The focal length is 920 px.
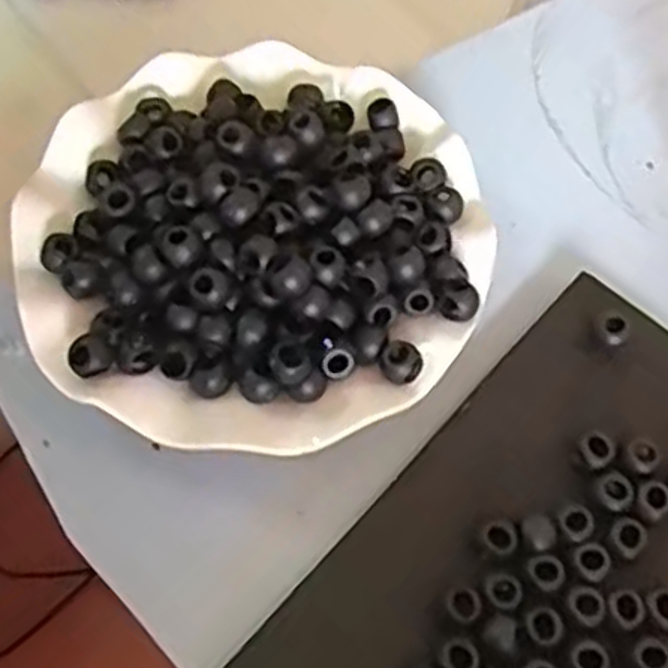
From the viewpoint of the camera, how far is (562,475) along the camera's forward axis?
1.108 feet

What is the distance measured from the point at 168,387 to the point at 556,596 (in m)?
0.153

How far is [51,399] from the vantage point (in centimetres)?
34.5

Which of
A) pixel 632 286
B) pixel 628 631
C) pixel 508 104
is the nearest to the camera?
pixel 628 631

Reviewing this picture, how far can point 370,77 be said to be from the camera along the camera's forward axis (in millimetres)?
406

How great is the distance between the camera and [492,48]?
448 millimetres

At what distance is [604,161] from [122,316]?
0.759ft

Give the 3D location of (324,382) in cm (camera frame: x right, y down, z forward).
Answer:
(-0.4, 1.8, 34.1)

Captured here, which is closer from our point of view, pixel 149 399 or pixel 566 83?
pixel 149 399

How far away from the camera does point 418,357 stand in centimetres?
34.2

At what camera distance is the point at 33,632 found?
0.982 meters

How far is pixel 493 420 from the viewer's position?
1.143ft

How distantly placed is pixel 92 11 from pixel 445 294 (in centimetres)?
33.5

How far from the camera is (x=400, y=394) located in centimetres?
34.2

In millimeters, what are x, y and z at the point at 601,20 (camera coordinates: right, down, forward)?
(137, -160, 468)

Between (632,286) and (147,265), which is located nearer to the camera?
(147,265)

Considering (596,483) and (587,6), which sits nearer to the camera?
(596,483)

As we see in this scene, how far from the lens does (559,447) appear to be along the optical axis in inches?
13.48

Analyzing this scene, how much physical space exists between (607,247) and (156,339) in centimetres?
19.8

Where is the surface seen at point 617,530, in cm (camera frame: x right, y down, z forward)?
(9.8, 6.8, 32.3)

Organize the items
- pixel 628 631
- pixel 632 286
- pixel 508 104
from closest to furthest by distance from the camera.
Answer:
pixel 628 631 < pixel 632 286 < pixel 508 104

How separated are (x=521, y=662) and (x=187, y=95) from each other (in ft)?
0.864

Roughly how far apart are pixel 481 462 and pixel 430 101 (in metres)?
0.172
